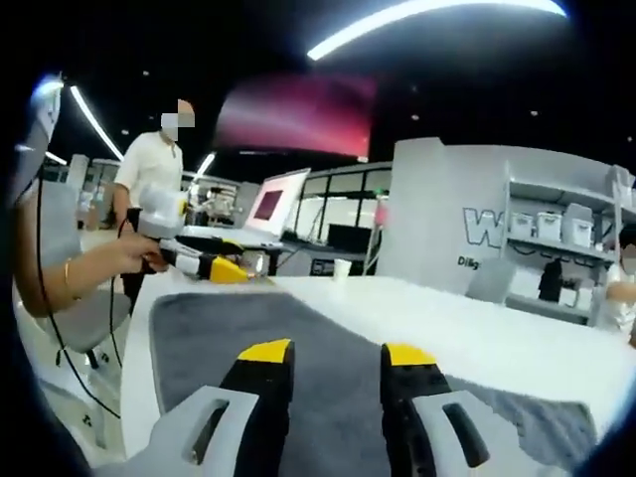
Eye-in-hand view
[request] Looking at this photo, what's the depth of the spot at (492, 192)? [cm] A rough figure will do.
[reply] About 202 cm.
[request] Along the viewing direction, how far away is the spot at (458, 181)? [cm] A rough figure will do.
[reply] About 240 cm.
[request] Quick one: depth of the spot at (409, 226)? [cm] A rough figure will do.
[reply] About 289 cm.
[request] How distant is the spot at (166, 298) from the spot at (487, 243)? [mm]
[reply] About 2868 mm.
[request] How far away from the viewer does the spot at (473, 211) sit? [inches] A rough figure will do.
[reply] About 87 in.
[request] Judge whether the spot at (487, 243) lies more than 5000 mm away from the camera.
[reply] No.
